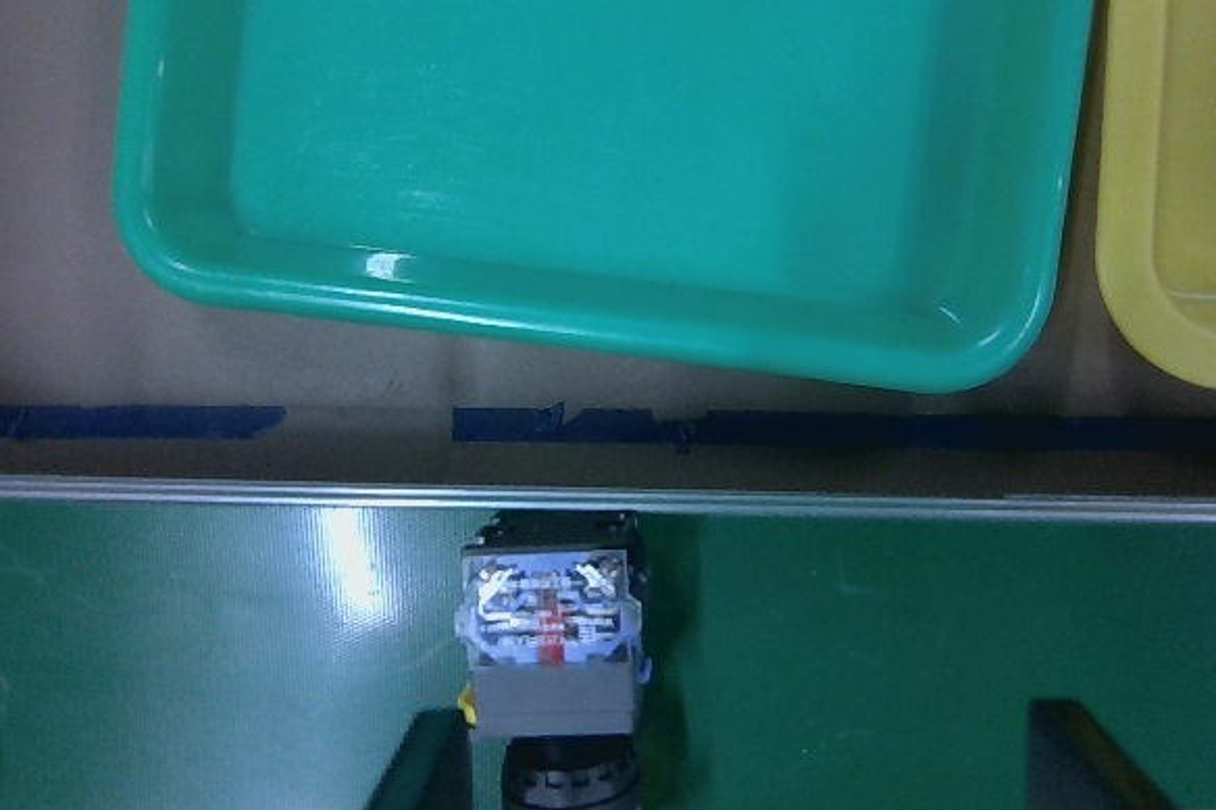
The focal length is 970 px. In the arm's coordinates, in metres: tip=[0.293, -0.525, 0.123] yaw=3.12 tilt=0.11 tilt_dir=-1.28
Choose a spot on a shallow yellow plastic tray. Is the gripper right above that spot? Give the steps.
Shallow yellow plastic tray: pixel (1214, 234)
Where the gripper would land: (733, 637)
Offset right in the image: about 0.138 m
Offset up in the image: about 0.096 m
Image right, in the arm's axes = (cos(yaw), sin(yaw)) = (cos(3.12), sin(3.12)) = (-1.000, 0.022)
Image up, in the arm's axes = (-sin(yaw), cos(yaw)) = (-0.022, -1.000)
Move = offset right * image right + offset up * image up = 0.138 * (-1.000, 0.022) + 0.096 * (-0.022, -1.000) = (-0.140, -0.093) m
Goal = tip + move = (0.293, -0.525) + (-0.140, -0.093) = (0.153, -0.618) m
Distance to move = sqrt((-0.140)^2 + (-0.093)^2) = 0.168 m
Lined up (within 0.02 m)? 0.168 >= 0.02, so no
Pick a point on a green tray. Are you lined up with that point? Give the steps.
Green tray: pixel (742, 125)
Where the gripper would land: (733, 637)
Offset right in the image: about 0.006 m
Offset up in the image: about 0.129 m
Image right, in the arm's axes = (cos(yaw), sin(yaw)) = (cos(3.12), sin(3.12)) = (-1.000, 0.022)
Image up, in the arm's axes = (-sin(yaw), cos(yaw)) = (-0.022, -1.000)
Move = offset right * image right + offset up * image up = 0.006 * (-1.000, 0.022) + 0.129 * (-0.022, -1.000) = (-0.009, -0.129) m
Goal = tip + move = (0.293, -0.525) + (-0.009, -0.129) = (0.284, -0.654) m
Distance to move = sqrt((-0.009)^2 + (-0.129)^2) = 0.129 m
Lined up (within 0.02 m)? 0.129 >= 0.02, so no
